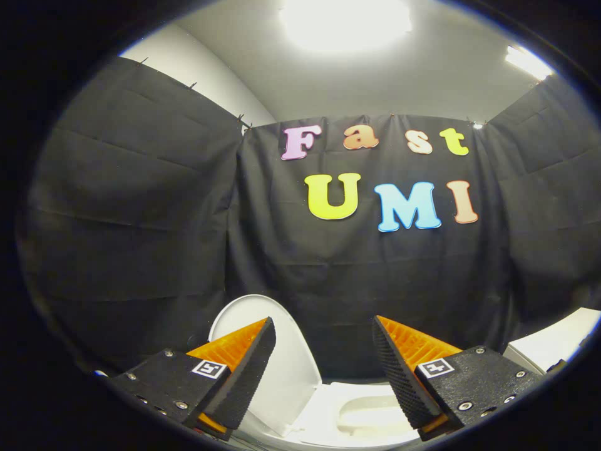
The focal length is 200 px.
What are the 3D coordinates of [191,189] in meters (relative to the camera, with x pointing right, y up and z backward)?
(-0.596, 0.225, -0.988)

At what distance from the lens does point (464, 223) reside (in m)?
0.913

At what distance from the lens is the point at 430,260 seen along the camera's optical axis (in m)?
0.932

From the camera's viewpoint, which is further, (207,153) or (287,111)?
(287,111)

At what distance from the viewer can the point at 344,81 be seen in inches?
62.54

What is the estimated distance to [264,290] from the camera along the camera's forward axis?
1111 mm

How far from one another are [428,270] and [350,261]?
439 millimetres

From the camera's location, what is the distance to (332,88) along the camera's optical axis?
5.667 feet

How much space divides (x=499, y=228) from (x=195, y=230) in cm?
175.7

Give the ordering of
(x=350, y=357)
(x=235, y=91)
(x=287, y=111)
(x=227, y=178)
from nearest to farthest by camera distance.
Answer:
1. (x=350, y=357)
2. (x=227, y=178)
3. (x=235, y=91)
4. (x=287, y=111)

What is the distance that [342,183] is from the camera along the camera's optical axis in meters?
1.130

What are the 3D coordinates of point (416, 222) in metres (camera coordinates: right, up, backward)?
(0.624, 0.023, -0.991)

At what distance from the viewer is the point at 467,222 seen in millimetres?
908

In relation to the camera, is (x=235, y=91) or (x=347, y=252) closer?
(x=347, y=252)

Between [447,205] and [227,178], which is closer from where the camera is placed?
[447,205]

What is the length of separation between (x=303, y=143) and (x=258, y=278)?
1.000 m

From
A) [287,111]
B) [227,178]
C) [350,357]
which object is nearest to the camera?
[350,357]

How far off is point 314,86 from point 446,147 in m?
1.588

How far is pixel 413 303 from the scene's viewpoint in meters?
0.913

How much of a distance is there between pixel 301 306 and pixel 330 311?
16.4cm

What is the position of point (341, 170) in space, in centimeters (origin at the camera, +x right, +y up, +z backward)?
(23.3, 37.1, -114.8)

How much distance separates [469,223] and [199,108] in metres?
1.849

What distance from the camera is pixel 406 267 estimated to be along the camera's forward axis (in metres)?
0.958
